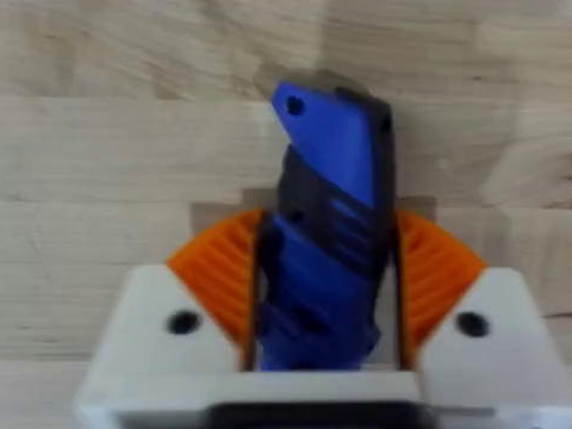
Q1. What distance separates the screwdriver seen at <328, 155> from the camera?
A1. 0.174 meters.

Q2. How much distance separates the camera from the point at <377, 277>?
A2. 0.185 meters.

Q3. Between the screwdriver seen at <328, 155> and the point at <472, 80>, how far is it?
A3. 0.074 meters.

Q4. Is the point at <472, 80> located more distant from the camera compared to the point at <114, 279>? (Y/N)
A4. N.

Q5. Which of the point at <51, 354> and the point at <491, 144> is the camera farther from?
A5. The point at <51, 354>.

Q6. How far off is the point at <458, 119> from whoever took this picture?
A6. 0.190 meters.

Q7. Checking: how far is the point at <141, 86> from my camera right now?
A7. 0.190 meters.

